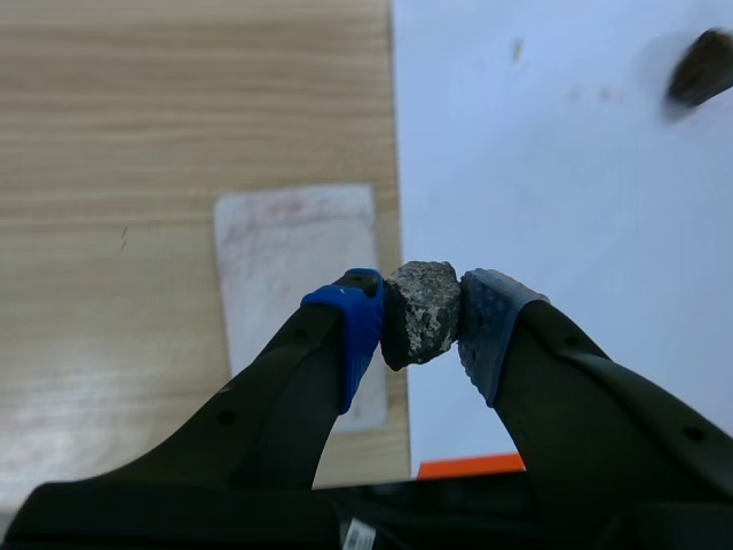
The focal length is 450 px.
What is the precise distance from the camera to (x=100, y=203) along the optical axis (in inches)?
7.06

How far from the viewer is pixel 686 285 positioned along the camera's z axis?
202mm

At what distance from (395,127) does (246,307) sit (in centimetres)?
9.6

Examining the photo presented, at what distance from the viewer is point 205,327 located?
0.19 metres

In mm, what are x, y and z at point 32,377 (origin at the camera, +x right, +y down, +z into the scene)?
(-143, 40, 188)

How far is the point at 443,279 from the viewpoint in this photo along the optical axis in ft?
0.47

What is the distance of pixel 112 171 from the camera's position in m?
0.18

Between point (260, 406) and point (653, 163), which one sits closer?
point (260, 406)

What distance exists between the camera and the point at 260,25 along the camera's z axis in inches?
6.85

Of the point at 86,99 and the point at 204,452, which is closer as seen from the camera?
the point at 204,452

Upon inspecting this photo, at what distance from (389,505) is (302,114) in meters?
0.18

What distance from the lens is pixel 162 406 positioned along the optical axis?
19.4 cm

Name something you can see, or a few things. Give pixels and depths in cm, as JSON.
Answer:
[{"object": "mineral", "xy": [422, 311], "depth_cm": 13.3}, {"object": "paper", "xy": [550, 173], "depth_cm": 19.0}]

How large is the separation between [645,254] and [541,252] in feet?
0.16

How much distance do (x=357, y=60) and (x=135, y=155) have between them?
96 mm

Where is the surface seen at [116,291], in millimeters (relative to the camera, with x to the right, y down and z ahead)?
(-105, 3, 185)

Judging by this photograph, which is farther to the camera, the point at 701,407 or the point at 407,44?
the point at 701,407

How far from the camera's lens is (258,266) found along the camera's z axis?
18.1 cm
